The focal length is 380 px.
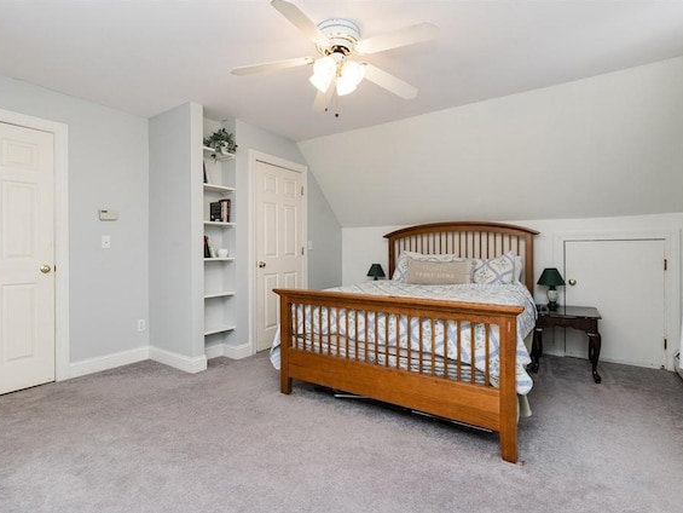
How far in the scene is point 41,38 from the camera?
2270mm

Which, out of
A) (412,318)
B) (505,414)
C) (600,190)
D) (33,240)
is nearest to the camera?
(505,414)

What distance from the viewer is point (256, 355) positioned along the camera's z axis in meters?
3.85

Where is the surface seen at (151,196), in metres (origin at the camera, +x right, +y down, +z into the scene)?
(-1.84, -0.58, 3.65)

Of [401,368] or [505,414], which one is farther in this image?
[401,368]

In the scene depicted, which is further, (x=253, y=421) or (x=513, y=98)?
(x=513, y=98)

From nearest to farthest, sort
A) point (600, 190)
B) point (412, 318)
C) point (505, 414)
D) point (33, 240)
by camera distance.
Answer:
point (505, 414)
point (412, 318)
point (33, 240)
point (600, 190)

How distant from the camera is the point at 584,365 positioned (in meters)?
3.52

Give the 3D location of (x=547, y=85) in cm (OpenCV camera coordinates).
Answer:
(159, -133, 299)

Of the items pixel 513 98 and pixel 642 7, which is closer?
pixel 642 7

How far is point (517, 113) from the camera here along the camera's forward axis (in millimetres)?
3277

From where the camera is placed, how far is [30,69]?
268 cm

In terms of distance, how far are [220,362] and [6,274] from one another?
5.93 feet

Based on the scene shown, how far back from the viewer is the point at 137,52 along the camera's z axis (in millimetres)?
2445

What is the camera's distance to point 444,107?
3421mm

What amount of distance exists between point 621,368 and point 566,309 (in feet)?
2.23

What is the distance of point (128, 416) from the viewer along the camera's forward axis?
7.94 ft

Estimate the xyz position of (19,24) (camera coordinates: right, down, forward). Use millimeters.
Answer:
(-1827, -1315, 2130)

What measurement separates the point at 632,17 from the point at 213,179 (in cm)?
337

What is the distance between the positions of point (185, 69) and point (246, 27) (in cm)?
77

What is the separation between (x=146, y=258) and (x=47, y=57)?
70.3 inches

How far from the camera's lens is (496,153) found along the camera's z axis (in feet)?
12.1

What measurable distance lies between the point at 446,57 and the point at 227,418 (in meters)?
2.73
